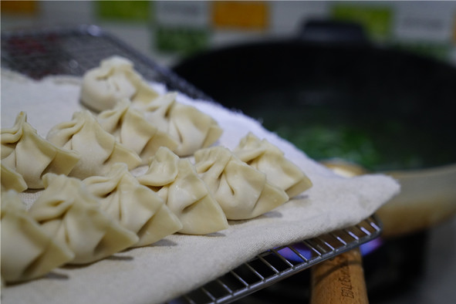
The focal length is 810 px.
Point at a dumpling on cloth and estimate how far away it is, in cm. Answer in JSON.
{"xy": [79, 220], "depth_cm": 48.1}
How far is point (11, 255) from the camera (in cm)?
46.4
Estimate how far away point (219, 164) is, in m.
0.535
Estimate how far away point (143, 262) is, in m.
0.483
